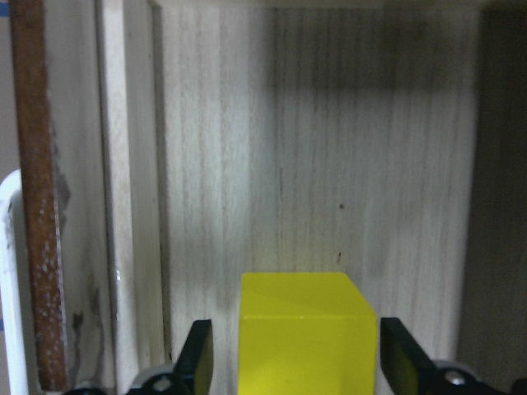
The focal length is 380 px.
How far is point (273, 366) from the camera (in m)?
0.134
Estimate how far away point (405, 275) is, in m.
0.184
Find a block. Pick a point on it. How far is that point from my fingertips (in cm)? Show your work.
Where the fingertips would meet: pixel (295, 335), depth ≈ 16.0 cm
Block: pixel (308, 324), depth ≈ 13.3 cm
Ahead = object depth − fingertip depth = 13.3 − 16.0 = -2.7 cm
Right of the fingertips ≈ 0.2 cm
Down from the fingertips ≈ -1.4 cm
Total distance = √(ahead² + right² + down²) = √((-2.7)² + 0.2² + (-1.4)²) = 3.0 cm
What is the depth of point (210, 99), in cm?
16.9
